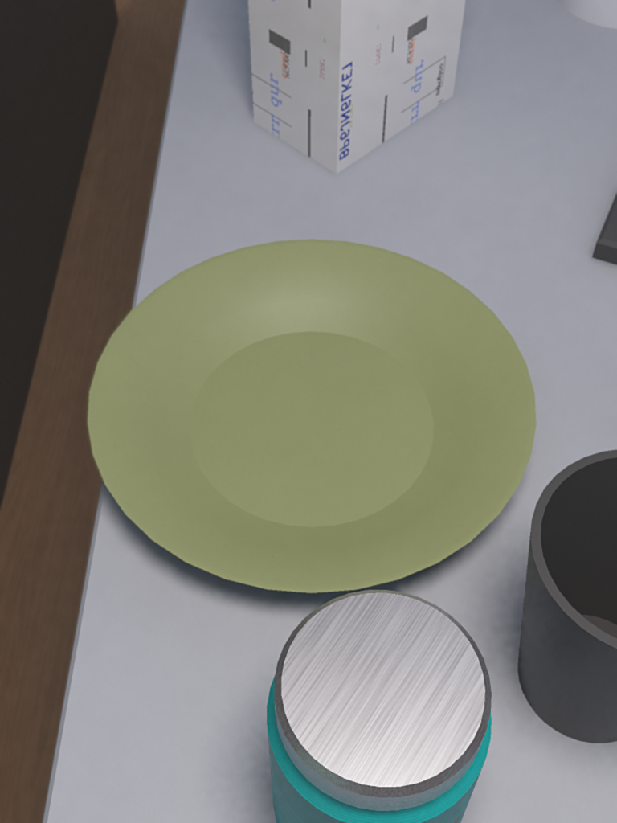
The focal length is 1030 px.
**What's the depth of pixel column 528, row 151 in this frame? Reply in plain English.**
Approximately 0.571 m.

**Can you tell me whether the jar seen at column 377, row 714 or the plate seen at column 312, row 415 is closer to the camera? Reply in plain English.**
The jar, it seems.

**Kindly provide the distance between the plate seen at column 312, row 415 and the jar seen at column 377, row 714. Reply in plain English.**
About 0.198 m apart.

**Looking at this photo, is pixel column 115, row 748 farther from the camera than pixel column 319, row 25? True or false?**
false

